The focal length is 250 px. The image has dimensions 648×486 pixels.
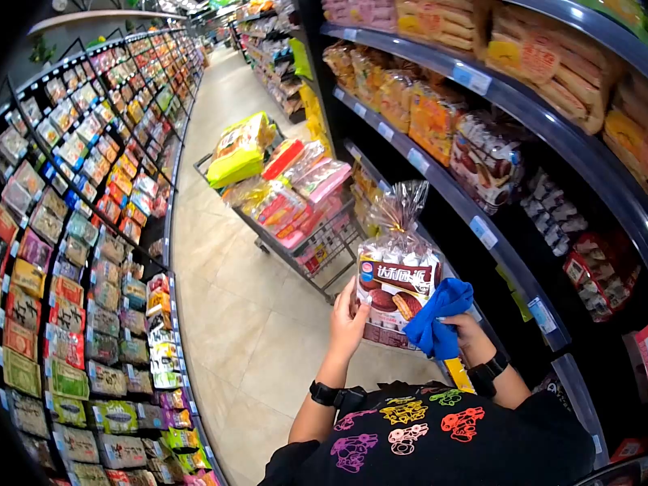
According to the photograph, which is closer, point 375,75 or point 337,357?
point 337,357

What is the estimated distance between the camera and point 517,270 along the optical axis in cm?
39.6

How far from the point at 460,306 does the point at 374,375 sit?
43.64 inches

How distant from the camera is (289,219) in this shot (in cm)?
88.7

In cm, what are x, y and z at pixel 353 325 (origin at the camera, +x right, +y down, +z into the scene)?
(4.8, 13.5, 39.3)

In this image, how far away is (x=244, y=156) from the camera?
780 mm

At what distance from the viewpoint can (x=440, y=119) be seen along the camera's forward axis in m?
0.463

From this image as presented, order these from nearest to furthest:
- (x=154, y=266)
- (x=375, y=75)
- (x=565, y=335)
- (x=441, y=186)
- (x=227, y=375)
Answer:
(x=565, y=335) < (x=441, y=186) < (x=375, y=75) < (x=227, y=375) < (x=154, y=266)

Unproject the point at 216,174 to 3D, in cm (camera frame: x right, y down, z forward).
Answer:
(-38.6, -24.2, 81.0)

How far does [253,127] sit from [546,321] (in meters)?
1.074

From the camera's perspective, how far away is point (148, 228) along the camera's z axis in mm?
2135

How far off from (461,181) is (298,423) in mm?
599

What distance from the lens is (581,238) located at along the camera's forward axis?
0.927ft

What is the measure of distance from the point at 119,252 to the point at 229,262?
93.9cm

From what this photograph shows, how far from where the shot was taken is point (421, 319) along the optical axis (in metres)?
0.360

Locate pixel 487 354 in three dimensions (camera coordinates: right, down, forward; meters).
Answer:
(0.291, 0.204, 0.347)

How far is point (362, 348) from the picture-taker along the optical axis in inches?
53.16

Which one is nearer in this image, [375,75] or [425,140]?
[425,140]

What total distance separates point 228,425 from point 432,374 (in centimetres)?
135.4

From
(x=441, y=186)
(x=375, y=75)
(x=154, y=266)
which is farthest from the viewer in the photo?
(x=154, y=266)

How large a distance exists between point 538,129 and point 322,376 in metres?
0.506

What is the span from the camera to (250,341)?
152.5 centimetres

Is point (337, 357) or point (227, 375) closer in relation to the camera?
point (337, 357)
